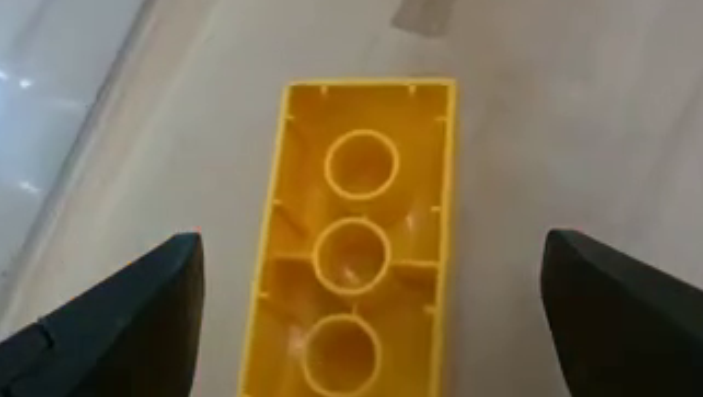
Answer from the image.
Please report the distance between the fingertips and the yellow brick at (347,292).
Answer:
Approx. 0.8 cm
